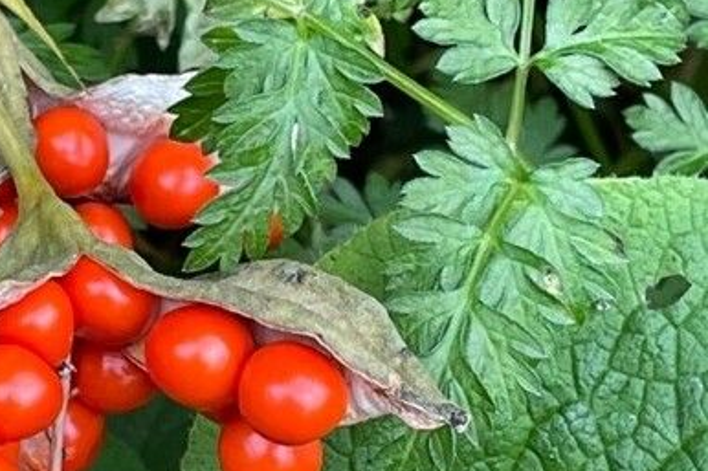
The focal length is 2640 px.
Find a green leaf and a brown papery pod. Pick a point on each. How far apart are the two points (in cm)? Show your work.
Green leaf: at (494, 261), depth ≈ 23.3 cm
Brown papery pod: at (28, 262), depth ≈ 22.6 cm
Gap in the image plane ≈ 4.1 cm
Depth gap = 23.3 - 22.6 = 0.7 cm
Total distance = √(gap in the image plane² + depth gap²) = √(4.1² + 0.7²) = 4.2 cm
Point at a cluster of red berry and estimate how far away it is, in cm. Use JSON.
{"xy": [98, 385], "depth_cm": 23.5}
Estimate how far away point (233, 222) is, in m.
0.23
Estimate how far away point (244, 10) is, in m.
0.24
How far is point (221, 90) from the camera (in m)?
0.24
